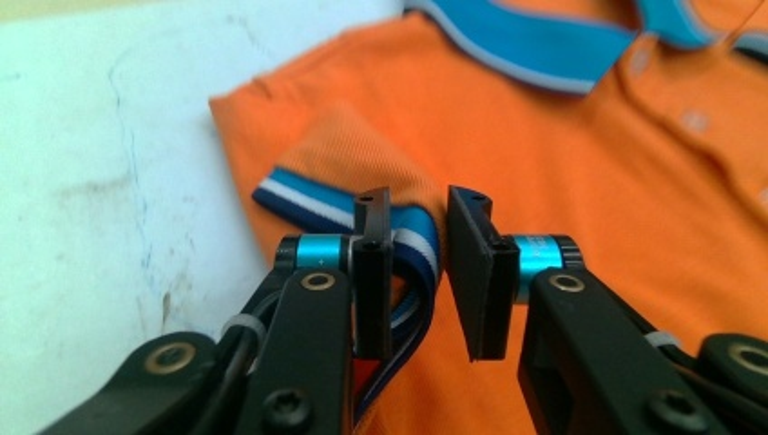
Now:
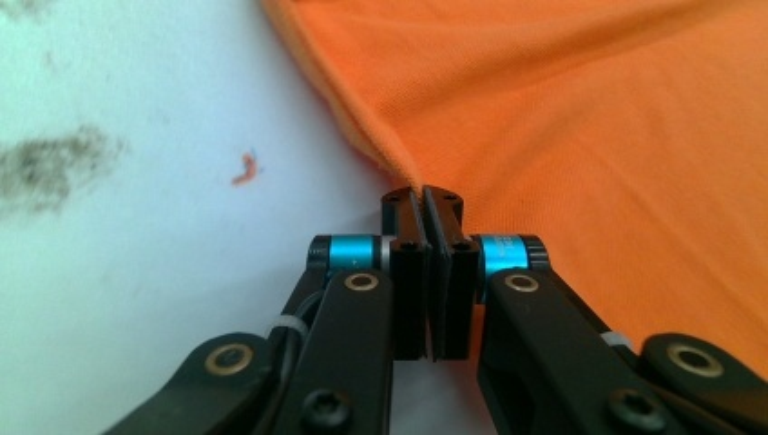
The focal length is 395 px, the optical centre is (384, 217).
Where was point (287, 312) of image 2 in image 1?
on the gripper
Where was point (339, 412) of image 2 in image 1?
on the gripper
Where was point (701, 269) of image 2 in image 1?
out of view
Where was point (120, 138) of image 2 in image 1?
out of view
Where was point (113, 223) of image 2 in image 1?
out of view
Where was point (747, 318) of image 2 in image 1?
out of view
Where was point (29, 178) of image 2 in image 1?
out of view
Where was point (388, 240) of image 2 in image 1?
on the gripper
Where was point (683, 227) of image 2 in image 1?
out of view
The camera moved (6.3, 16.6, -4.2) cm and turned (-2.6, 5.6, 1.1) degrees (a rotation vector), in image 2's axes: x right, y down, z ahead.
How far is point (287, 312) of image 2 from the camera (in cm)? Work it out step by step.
Match in image 1: it moves with the camera, so can't triangulate
Depth ~ 7.4 cm
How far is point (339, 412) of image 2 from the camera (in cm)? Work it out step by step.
Match in image 1: it moves with the camera, so can't triangulate
Depth ~ 4.8 cm
